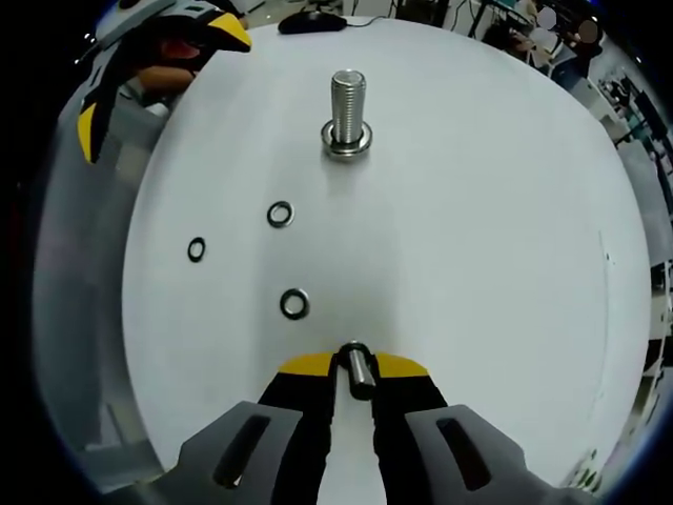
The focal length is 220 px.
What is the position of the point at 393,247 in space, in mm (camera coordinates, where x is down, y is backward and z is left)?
(-6, -138, -31)

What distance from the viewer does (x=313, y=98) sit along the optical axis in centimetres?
16.7

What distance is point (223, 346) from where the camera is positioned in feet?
0.41

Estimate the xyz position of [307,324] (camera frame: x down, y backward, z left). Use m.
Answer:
(0.040, -0.129, 0.022)

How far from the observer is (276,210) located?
14.4 cm

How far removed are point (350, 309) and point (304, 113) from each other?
16.4cm

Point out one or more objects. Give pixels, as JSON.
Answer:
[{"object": "small bolt", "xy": [360, 370]}]

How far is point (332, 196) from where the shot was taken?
146mm

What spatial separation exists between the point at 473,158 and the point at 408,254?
10.9 centimetres

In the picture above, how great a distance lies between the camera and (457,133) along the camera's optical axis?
159 millimetres

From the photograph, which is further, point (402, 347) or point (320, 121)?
point (320, 121)

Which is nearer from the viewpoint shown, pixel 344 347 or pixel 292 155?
pixel 344 347

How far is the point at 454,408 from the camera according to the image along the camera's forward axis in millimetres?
53

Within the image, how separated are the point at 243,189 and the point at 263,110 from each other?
3.44 inches

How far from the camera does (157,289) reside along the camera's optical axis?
0.13 meters

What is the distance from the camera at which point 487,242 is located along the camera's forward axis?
139 millimetres

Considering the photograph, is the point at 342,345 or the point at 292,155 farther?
the point at 292,155

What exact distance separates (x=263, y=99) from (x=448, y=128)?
17.7 cm
